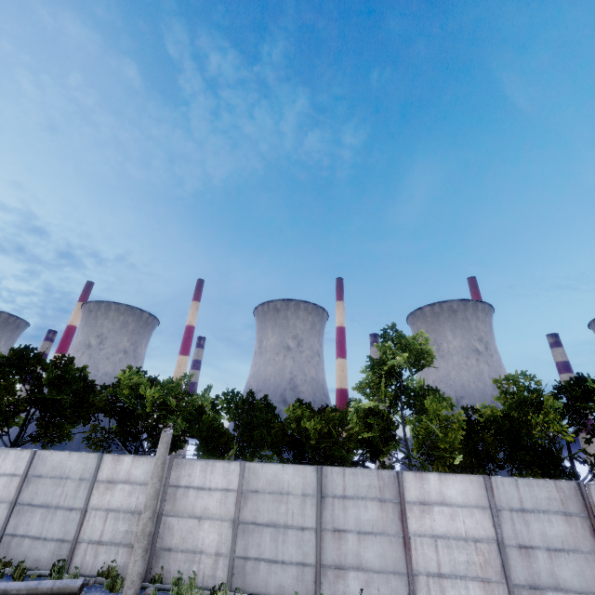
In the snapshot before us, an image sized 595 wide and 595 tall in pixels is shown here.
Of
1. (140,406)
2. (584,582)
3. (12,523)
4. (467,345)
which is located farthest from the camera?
(467,345)

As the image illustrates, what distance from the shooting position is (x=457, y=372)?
7638cm

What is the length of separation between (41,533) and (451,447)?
53.2 feet

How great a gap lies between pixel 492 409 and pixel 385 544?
11.8 metres

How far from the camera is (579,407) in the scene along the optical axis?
630 inches

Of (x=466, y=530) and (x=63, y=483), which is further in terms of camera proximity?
(x=63, y=483)

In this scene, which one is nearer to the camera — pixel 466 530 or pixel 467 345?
pixel 466 530

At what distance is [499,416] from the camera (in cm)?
1491

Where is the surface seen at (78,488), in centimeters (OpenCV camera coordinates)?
(-850, 742, 1155)

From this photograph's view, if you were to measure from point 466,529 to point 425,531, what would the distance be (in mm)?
1314

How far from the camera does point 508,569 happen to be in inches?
361

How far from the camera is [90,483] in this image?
454 inches

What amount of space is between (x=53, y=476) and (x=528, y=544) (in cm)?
1721

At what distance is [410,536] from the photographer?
9836 mm

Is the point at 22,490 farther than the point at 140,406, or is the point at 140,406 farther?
the point at 140,406

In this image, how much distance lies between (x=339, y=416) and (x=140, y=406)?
11.0 m

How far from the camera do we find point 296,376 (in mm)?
78625

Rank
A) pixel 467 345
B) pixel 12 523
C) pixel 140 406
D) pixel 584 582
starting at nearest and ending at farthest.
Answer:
pixel 584 582 < pixel 12 523 < pixel 140 406 < pixel 467 345

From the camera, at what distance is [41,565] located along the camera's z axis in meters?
10.5

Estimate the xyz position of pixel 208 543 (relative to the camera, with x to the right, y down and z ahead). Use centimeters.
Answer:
(-307, 851, 1030)

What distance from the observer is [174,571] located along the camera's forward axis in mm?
10055

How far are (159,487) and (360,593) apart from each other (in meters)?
7.35

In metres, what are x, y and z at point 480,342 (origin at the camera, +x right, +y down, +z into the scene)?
(48.66, 12.01, 79.25)
